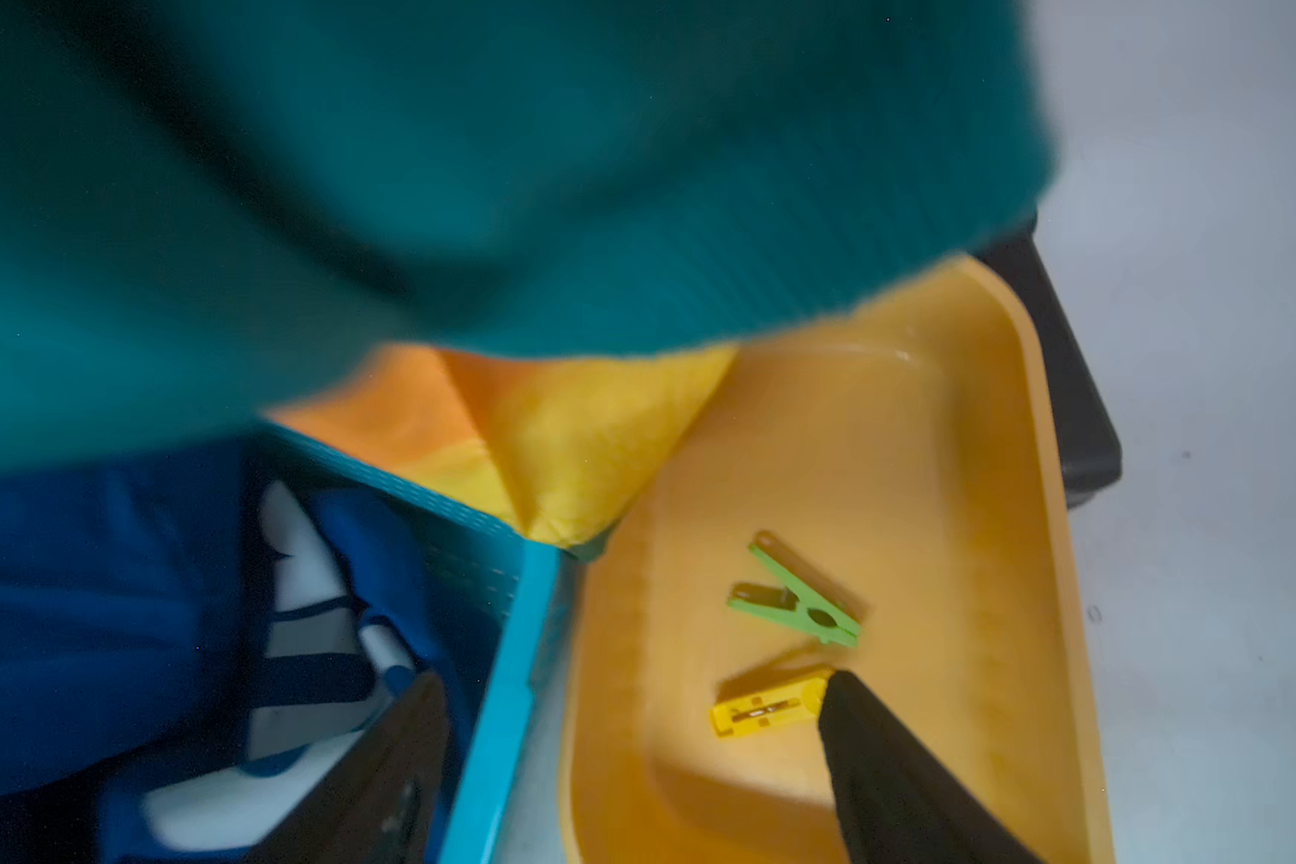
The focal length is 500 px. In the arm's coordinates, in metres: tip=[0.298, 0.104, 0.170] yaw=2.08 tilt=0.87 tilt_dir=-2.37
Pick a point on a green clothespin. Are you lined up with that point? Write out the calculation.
Green clothespin: at (796, 600)
Spot straight below the gripper: (732, 657)
Gap right in the picture ≈ 0.031 m
Gap up in the picture ≈ 0.023 m
Picture right, in the arm's axes = (cos(yaw), sin(yaw)) = (cos(2.08), sin(2.08)) = (-0.487, 0.873)
Picture up, in the arm's axes = (-sin(yaw), cos(yaw)) = (-0.873, -0.487)
Move = gap right * picture right + gap up * picture up = 0.031 * (-0.487, 0.873) + 0.023 * (-0.873, -0.487) = (-0.035, 0.016) m
Goal = tip + move = (0.298, 0.104) + (-0.035, 0.016) = (0.263, 0.120) m
Distance to move = sqrt((-0.035)^2 + 0.016^2) = 0.038 m
Lined up (within 0.02 m)? 0.038 >= 0.02, so no
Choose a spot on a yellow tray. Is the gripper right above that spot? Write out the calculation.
Yellow tray: at (947, 448)
Spot straight below the gripper: (732, 657)
Gap right in the picture ≈ 0.105 m
Gap up in the picture ≈ 0.085 m
Picture right, in the arm's axes = (cos(yaw), sin(yaw)) = (cos(2.08), sin(2.08)) = (-0.487, 0.873)
Picture up, in the arm's axes = (-sin(yaw), cos(yaw)) = (-0.873, -0.487)
Move = gap right * picture right + gap up * picture up = 0.105 * (-0.487, 0.873) + 0.085 * (-0.873, -0.487) = (-0.125, 0.050) m
Goal = tip + move = (0.298, 0.104) + (-0.125, 0.050) = (0.173, 0.154) m
Distance to move = sqrt((-0.125)^2 + 0.050^2) = 0.135 m
Lined up (within 0.02 m)? 0.135 >= 0.02, so no
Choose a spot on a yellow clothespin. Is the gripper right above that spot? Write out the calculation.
Yellow clothespin: at (765, 712)
Spot straight below the gripper: (732, 657)
Gap right in the picture ≈ 0.013 m
Gap up in the picture ≈ -0.020 m
Picture right, in the arm's axes = (cos(yaw), sin(yaw)) = (cos(2.08), sin(2.08)) = (-0.487, 0.873)
Picture up, in the arm's axes = (-sin(yaw), cos(yaw)) = (-0.873, -0.487)
Move = gap right * picture right + gap up * picture up = 0.013 * (-0.487, 0.873) + (-0.020) * (-0.873, -0.487) = (0.011, 0.021) m
Goal = tip + move = (0.298, 0.104) + (0.011, 0.021) = (0.309, 0.125) m
Distance to move = sqrt(0.011^2 + 0.021^2) = 0.024 m
Lined up (within 0.02 m)? 0.024 >= 0.02, so no
